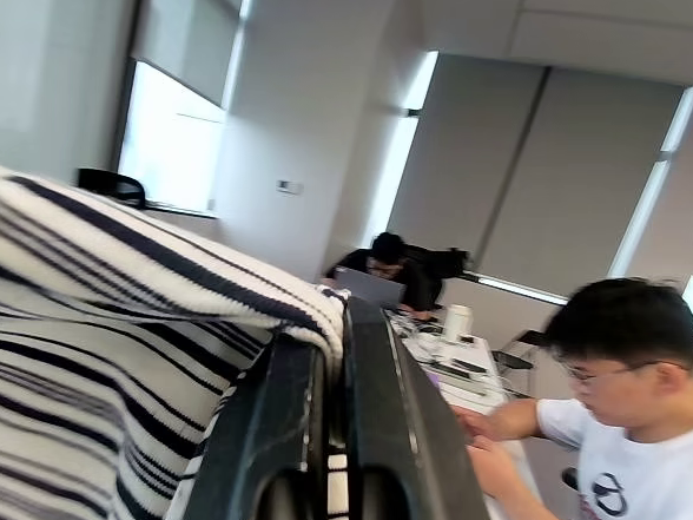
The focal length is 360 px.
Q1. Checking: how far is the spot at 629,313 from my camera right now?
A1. 53.8 centimetres.

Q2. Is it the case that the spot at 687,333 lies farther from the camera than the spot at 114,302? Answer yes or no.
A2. Yes.

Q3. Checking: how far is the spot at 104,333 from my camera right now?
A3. 8.9 centimetres.

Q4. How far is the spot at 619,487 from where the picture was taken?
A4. 57.8 centimetres.

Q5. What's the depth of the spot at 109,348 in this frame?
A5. 9.0 centimetres.

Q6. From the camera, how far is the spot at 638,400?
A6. 53.9 centimetres.

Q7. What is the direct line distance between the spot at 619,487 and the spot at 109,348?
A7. 79.7 centimetres.

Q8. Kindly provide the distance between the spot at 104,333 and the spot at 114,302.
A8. 2.8 centimetres.

